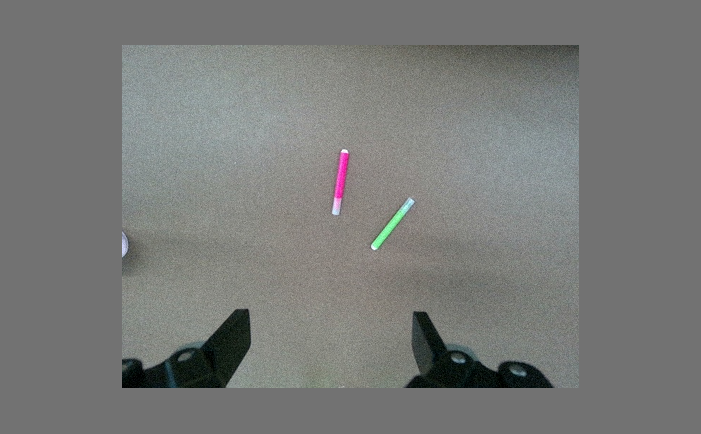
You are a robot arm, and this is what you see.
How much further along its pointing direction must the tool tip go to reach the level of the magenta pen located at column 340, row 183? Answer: ~16.0 in
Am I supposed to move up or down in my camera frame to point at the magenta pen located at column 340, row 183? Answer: up
